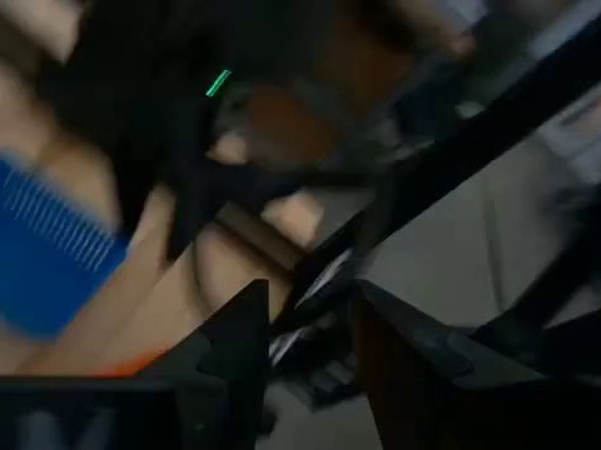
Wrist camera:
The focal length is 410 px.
Depth reading at point (546, 315)?
=> 0.53 m.
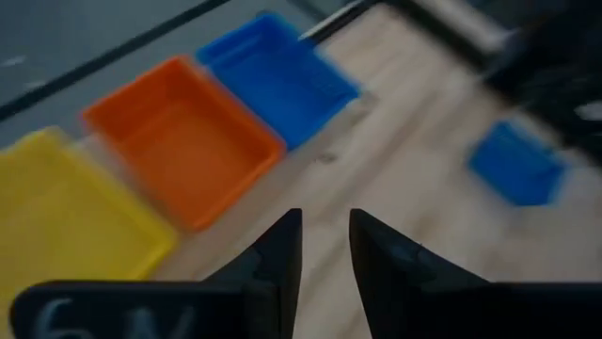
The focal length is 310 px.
Depth reading at point (489, 187)?
=> 0.58 m.
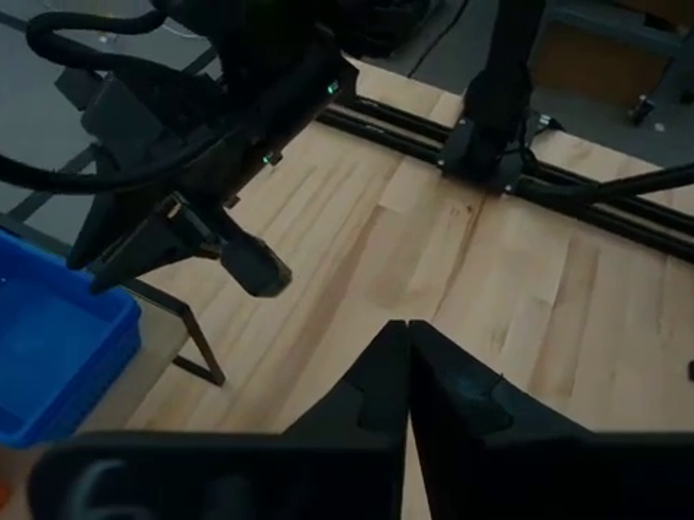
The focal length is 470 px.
Depth reading at point (474, 288)?
=> 0.61 m.
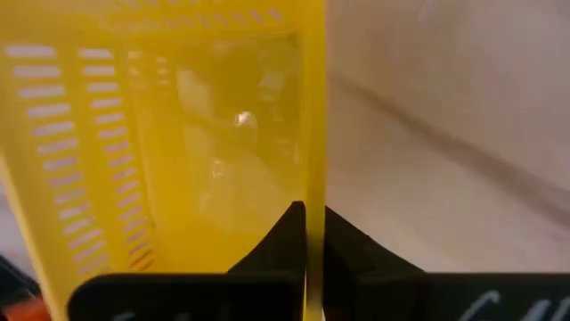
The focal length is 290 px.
Depth reading at point (165, 236)?
=> 0.20 m.
